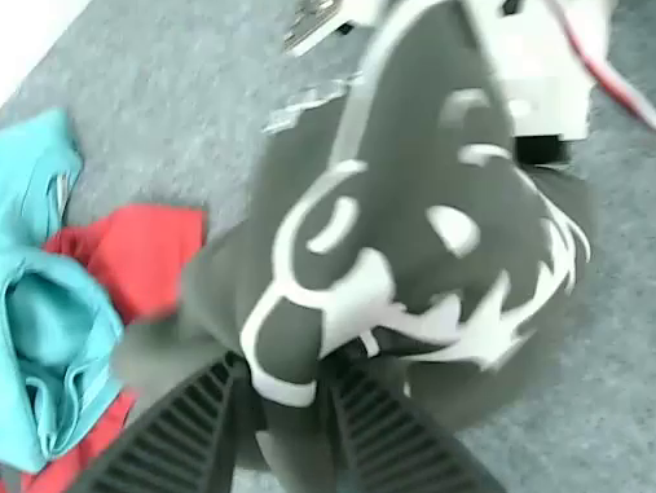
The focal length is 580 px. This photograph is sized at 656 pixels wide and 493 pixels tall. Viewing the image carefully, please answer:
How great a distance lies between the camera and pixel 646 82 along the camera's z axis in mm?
329

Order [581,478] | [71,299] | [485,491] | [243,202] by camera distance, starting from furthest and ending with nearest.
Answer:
[243,202]
[71,299]
[581,478]
[485,491]

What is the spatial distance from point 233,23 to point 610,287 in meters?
0.30

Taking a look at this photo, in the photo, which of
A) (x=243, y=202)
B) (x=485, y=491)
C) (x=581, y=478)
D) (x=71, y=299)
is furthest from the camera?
(x=243, y=202)

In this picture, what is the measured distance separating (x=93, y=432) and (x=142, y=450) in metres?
0.27

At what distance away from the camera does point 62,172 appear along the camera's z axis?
400 millimetres

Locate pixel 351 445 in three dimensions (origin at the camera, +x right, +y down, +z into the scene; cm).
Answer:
(0.4, 3.4, 9.8)

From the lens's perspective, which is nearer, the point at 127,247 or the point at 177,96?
the point at 127,247

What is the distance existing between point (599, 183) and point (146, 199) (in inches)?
10.95

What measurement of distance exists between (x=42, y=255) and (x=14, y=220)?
0.08 metres

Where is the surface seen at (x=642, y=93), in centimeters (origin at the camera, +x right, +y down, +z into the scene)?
(17.2, -8.3, 32.8)

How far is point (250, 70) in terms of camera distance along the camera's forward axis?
0.40 m

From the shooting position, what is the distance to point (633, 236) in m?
0.31

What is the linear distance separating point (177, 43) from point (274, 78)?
0.09m

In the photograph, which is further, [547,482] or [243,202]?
[243,202]

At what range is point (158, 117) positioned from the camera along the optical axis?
0.41 meters

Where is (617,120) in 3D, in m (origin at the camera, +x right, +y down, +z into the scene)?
(0.159, -0.069, 0.327)

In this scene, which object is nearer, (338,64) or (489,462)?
(489,462)

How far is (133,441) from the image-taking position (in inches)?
3.76

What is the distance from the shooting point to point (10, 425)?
1.015ft

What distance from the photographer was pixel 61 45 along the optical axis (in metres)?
0.45

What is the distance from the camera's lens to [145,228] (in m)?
0.36

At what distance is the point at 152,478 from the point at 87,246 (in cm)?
31.6
